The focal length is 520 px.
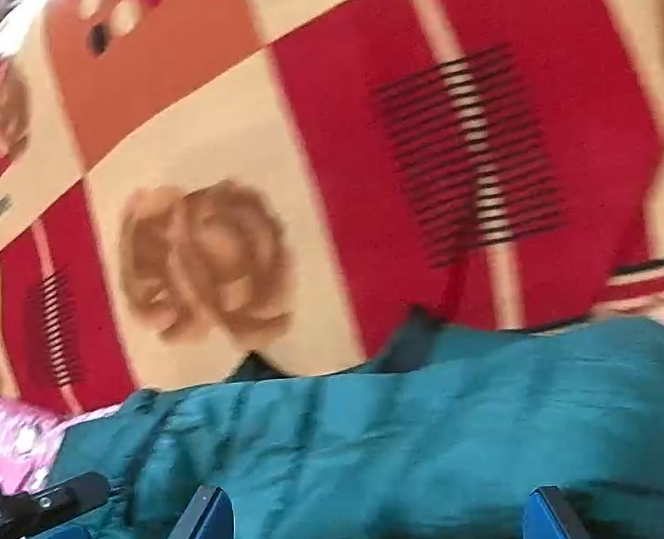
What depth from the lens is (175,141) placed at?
462 mm

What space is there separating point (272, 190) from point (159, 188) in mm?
126

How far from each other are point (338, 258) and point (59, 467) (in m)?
0.292

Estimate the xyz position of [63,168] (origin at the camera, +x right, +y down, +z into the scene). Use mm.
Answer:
(-312, -129, 548)

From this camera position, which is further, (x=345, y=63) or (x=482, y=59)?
(x=345, y=63)

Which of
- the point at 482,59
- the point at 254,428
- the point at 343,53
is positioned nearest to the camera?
the point at 254,428

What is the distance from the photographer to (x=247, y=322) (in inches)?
17.81

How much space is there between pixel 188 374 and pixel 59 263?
0.246m

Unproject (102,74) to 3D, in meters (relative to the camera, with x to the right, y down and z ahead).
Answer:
(-0.239, -0.212, 0.486)

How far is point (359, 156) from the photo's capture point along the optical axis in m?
0.392

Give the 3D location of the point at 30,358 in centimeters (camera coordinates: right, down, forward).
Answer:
(-41.1, 10.3, 61.9)

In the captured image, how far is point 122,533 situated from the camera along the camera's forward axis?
0.296 metres

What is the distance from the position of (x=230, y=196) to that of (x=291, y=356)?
147 millimetres

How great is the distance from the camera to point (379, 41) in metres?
0.373

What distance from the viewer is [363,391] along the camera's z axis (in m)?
0.287

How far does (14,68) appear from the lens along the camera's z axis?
0.546 meters

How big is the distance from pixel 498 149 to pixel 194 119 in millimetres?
262

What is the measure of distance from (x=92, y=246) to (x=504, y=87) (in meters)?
0.444

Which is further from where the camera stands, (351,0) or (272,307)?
(272,307)

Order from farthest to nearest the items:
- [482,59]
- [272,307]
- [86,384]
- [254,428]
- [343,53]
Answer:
[86,384], [272,307], [343,53], [482,59], [254,428]

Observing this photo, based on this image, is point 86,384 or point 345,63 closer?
point 345,63

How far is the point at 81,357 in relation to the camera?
22.33 inches

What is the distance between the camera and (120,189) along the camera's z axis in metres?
0.505
